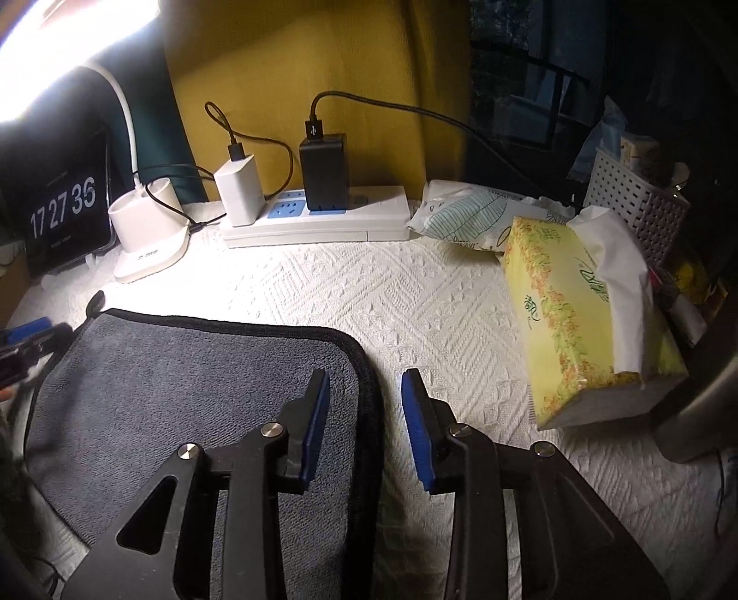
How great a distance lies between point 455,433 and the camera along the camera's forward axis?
7.6cm

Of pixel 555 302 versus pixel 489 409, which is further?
pixel 489 409

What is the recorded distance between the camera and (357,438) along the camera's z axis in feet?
0.433

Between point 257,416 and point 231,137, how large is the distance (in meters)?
0.233

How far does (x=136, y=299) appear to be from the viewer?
0.702 feet

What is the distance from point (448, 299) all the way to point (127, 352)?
0.856 ft

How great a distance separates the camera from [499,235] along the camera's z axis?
0.653 ft

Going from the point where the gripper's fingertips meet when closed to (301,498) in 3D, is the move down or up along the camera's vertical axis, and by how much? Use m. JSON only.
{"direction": "down", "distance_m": 0.057}

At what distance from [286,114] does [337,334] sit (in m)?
0.219

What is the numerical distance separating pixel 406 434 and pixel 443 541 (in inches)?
2.56

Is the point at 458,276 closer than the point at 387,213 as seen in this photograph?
Yes

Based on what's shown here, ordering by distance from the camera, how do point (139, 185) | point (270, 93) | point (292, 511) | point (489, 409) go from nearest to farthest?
point (292, 511) < point (489, 409) < point (270, 93) < point (139, 185)

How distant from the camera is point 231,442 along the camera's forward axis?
129 mm

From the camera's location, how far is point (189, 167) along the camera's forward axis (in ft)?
0.940

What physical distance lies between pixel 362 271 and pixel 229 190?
0.461 ft

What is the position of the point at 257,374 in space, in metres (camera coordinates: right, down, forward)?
(-0.065, 0.044, 0.159)

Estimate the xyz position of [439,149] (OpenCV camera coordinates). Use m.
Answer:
(0.077, -0.157, 0.258)

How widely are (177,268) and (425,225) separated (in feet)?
0.789

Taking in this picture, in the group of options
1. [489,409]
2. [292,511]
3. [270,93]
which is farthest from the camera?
[270,93]

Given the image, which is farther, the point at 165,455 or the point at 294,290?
the point at 294,290

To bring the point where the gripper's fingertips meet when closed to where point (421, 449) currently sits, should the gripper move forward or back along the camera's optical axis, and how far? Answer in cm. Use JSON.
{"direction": "back", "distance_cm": 5.1}

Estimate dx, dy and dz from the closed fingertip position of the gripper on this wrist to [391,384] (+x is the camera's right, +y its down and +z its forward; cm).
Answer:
(1.4, 1.2, 3.3)

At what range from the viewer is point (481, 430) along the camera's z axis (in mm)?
138

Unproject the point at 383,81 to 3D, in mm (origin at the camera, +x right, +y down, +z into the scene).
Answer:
(16, -188, 190)

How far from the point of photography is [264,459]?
2.54 inches

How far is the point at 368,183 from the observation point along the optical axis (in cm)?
29.5

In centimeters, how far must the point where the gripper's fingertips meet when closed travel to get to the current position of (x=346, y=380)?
3.1
